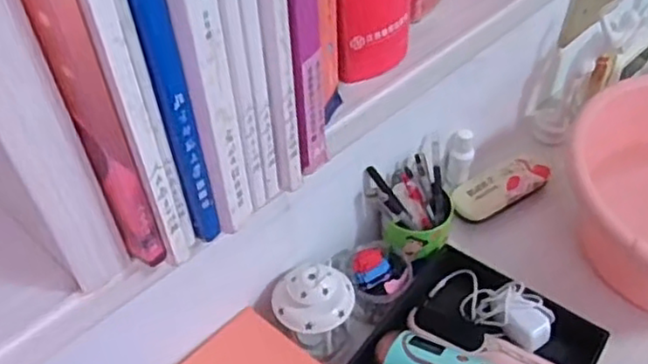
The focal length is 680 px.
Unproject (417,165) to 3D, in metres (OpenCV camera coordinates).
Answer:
(0.110, -0.019, 0.792)

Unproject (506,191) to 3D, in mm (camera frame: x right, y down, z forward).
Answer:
(240, 12, 875)

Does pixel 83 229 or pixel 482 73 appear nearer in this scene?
pixel 83 229

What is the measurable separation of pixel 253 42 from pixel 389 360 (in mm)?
518

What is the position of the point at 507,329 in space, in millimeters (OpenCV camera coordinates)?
(203, 163, 723)

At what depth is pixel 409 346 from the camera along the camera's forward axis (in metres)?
0.69

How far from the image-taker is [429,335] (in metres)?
0.72

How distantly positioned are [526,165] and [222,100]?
749 millimetres

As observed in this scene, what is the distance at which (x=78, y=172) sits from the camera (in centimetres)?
21.0

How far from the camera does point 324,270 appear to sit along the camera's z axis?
0.71 metres

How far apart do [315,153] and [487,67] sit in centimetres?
64.1

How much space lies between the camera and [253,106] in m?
0.23

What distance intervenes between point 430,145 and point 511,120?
0.19 metres

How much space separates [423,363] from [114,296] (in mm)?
472

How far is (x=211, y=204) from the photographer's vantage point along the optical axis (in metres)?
0.24

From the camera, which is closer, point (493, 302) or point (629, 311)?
point (493, 302)

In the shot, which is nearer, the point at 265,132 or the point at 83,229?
the point at 83,229

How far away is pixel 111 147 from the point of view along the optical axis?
0.665 ft

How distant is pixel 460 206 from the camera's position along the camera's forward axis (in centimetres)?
87.0

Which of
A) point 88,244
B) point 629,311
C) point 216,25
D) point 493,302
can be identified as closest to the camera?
point 216,25

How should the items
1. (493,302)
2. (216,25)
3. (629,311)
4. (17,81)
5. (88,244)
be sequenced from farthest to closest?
1. (629,311)
2. (493,302)
3. (88,244)
4. (216,25)
5. (17,81)

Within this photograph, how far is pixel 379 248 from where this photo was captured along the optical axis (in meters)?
0.79

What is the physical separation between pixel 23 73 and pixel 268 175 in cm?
9.7
